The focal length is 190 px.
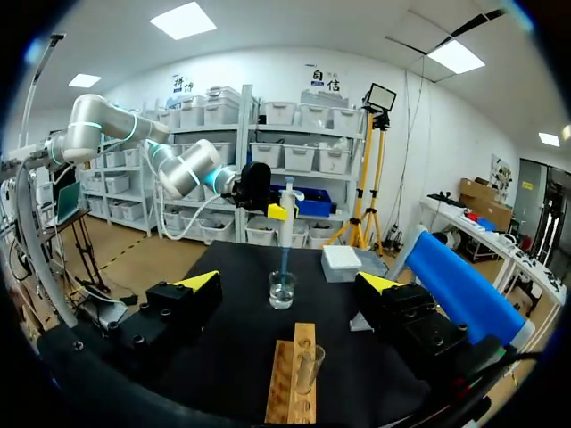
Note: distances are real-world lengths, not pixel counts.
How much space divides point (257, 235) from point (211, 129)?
1199mm

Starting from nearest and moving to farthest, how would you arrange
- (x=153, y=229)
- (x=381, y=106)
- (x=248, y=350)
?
(x=248, y=350) < (x=381, y=106) < (x=153, y=229)

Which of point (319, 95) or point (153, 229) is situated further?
point (153, 229)

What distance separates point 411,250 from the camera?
28.6 centimetres

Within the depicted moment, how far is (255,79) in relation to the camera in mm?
1971

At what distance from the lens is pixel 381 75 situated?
1.85 m

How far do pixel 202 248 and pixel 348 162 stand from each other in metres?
1.98

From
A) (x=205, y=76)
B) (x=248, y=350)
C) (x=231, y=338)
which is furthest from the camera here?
(x=205, y=76)

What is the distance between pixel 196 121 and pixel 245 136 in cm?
60.6

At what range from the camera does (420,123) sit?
2.00 meters

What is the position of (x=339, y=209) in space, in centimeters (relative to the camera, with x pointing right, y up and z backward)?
(52.5, -1.7, -193.8)

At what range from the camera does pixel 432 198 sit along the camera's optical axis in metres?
1.83

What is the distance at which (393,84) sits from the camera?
1.87 metres

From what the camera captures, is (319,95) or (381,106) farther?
(319,95)

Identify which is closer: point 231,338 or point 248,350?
point 248,350

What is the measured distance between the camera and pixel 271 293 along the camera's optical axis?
42.6cm

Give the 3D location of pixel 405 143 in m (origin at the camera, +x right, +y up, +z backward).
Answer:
(1.569, 0.883, -2.091)

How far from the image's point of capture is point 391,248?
7.670 feet

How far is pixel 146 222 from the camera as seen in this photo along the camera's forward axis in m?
2.01

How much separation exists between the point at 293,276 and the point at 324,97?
7.312ft

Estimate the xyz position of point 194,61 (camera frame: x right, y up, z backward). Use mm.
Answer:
(-1411, 2164, -1877)

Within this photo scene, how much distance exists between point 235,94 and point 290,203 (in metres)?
1.92

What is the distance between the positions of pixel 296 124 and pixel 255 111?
1.557 feet
